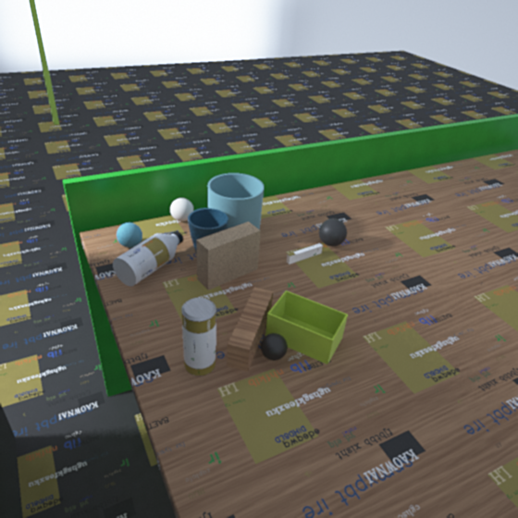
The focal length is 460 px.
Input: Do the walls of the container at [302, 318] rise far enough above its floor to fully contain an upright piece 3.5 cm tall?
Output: Yep.
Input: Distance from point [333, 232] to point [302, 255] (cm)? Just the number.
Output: 9.0
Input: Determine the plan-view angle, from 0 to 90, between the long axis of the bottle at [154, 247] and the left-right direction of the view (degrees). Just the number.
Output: 57
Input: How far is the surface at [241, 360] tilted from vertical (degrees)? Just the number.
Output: 0
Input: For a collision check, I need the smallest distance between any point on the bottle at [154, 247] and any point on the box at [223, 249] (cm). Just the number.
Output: 7.3
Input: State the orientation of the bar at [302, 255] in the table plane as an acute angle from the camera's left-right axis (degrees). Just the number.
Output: 32
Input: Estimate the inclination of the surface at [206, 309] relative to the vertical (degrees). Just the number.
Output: 89
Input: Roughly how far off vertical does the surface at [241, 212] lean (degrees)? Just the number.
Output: 1
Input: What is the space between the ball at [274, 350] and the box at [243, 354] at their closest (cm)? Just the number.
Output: 0.8
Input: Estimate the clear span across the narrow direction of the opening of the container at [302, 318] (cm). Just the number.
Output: 7.0
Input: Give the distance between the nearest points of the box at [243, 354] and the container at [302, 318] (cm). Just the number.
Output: 0.7
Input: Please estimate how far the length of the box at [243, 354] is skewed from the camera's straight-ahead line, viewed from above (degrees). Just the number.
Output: 13
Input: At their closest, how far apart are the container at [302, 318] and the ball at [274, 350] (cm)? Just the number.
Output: 0.9
